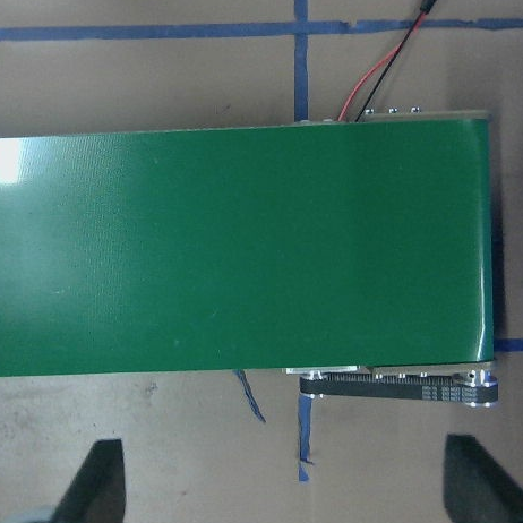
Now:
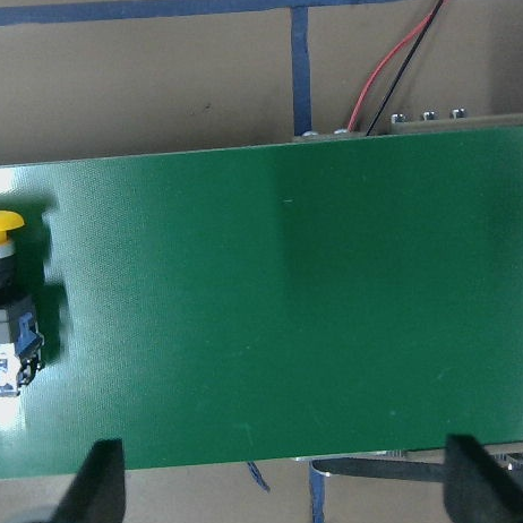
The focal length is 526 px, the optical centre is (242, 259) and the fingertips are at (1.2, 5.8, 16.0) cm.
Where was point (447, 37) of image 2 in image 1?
[414, 60]
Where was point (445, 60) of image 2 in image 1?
[413, 76]
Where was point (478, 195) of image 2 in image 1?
[426, 170]
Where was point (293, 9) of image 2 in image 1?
[297, 36]
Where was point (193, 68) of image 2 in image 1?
[217, 77]
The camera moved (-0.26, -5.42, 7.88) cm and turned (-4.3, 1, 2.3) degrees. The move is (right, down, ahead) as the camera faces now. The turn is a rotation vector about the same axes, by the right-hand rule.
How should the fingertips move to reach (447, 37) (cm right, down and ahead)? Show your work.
In image 1: (414, 60)
Lens distortion: small
With the camera's turn undone = (414, 60) rotated by (4.3, -1, -2.3) degrees = (400, 8)
Parallax in x = 400 - 447 = -47 px
Pixels from centre = 400 - 242 = 158 px
Depth = (focal length * move right - pixels from centre * move ahead) / parallax = (526 * (-0.26) - 158 * 7.88) / (-47) = (-136.76 - 1245.04) / (-47) = -1381.8 / (-47) = 29.4 cm
Right of the camera = (x - centre x) * depth / focal length = (447 - 242) * 29.4 / 526 = 11.5 cm
Down from the camera = (y - centre y) * depth / focal length = (37 - 259) * 29.4 / 526 = -12.4 cm
Offset = (right, down, depth) - fingertips = (11.5, -12.4, 29.4) - (1.2, 5.8, 16.0) = (10.3, -18.2, 13.4) cm
Is that point where the fingertips would close? no
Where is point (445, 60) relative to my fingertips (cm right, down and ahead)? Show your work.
In image 1: (413, 76)
Lens distortion: small
With the camera's turn undone = (413, 76) rotated by (4.3, -1, -2.3) degrees = (399, 25)
Parallax in x = 399 - 445 = -46 px
Pixels from centre = 399 - 242 = 157 px
Depth = (focal length * move right - pixels from centre * move ahead) / parallax = (526 * (-0.26) - 157 * 7.88) / (-46) = (-136.76 - 1237.16) / (-46) = -1373.92 / (-46) = 29.9 cm
Right of the camera = (x - centre x) * depth / focal length = (445 - 242) * 29.9 / 526 = 11.5 cm
Down from the camera = (y - centre y) * depth / focal length = (60 - 259) * 29.9 / 526 = -11.3 cm
Offset = (right, down, depth) - fingertips = (11.5, -11.3, 29.9) - (1.2, 5.8, 16.0) = (10.3, -17.1, 13.9) cm
Is that point where the fingertips would close? no
